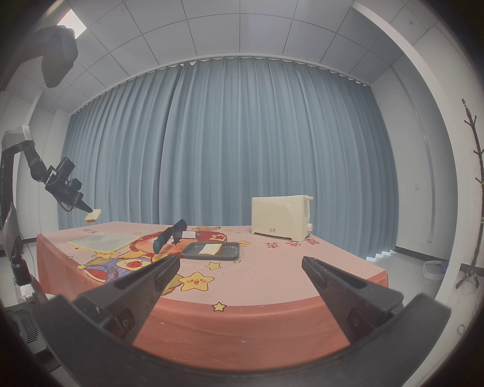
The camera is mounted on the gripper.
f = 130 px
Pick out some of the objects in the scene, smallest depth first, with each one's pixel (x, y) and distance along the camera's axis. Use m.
- dark gray tray: [230, 251], 0.356 m
- cream toaster: [288, 217], 0.442 m
- blue curtain: [194, 142], 1.264 m

